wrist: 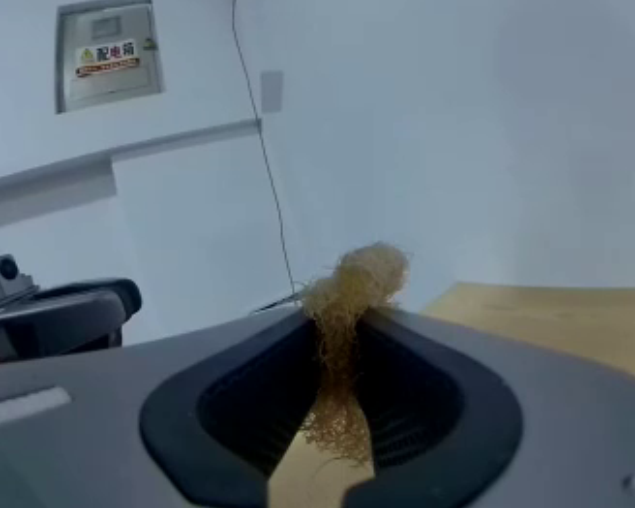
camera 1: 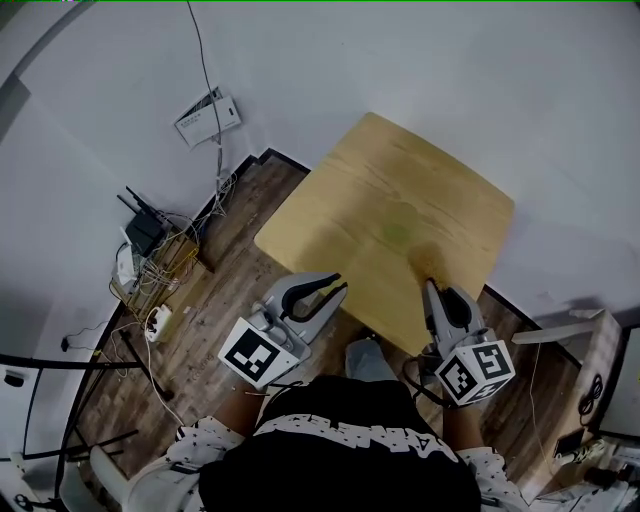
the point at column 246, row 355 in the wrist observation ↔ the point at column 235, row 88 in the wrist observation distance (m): 1.319
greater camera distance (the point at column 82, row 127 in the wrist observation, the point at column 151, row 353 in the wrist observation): point at column 82, row 127 in the wrist observation
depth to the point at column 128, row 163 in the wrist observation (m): 1.024
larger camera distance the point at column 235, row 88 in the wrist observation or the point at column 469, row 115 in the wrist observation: point at column 235, row 88 in the wrist observation
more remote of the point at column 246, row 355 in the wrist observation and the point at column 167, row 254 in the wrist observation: point at column 167, row 254 in the wrist observation
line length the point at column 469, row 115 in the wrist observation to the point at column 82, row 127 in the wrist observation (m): 1.333
